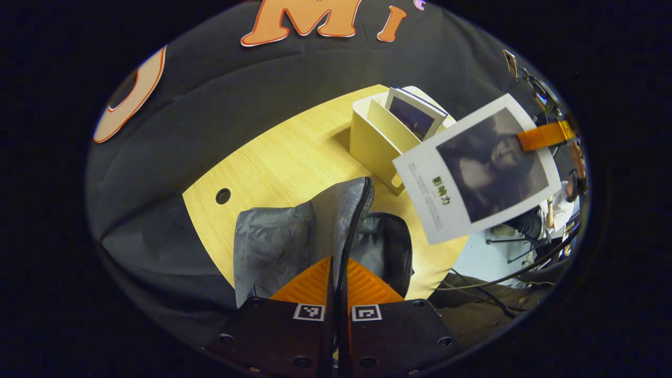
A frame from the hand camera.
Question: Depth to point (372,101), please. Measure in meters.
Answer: That's 0.383 m.

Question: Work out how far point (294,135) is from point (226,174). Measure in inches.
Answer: I get 11.0 in.

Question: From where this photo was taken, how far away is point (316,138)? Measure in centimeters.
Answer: Approximately 54.4 cm.

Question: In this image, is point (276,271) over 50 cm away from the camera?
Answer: No.

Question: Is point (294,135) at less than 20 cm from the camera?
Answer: No.

